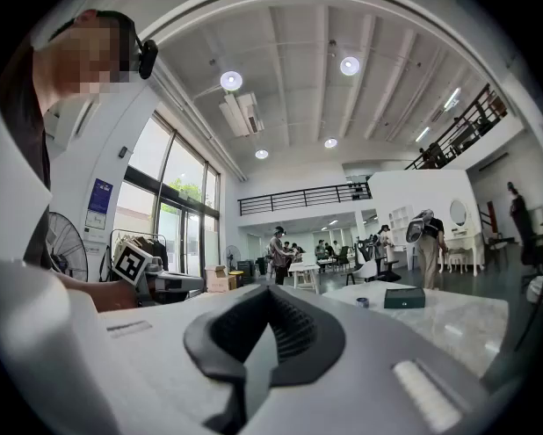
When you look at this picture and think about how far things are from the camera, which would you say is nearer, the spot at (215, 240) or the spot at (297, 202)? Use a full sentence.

Of the spot at (215, 240) and the spot at (297, 202), the shallower in depth is the spot at (215, 240).

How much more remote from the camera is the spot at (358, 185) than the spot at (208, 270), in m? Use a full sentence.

With the spot at (208, 270) set to zero depth, the spot at (358, 185) sits at 2.50 m.

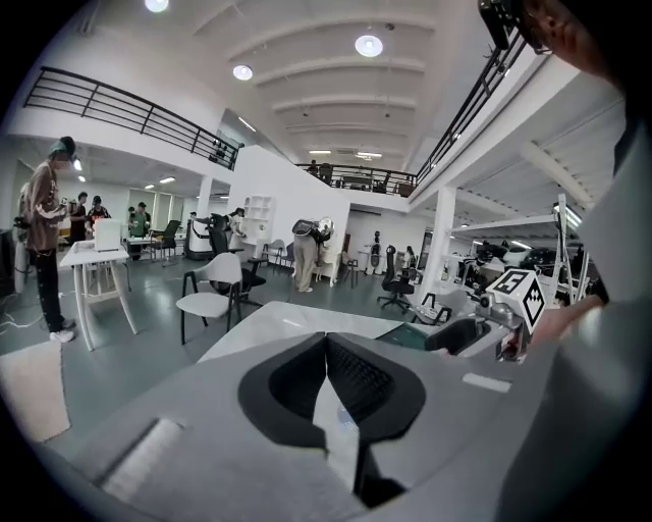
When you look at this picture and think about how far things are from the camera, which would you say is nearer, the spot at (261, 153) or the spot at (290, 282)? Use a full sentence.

Of the spot at (261, 153) and the spot at (290, 282), the shallower in depth is the spot at (290, 282).

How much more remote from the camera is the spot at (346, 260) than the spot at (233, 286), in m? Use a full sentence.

With the spot at (233, 286) set to zero depth, the spot at (346, 260) sits at 2.86 m.

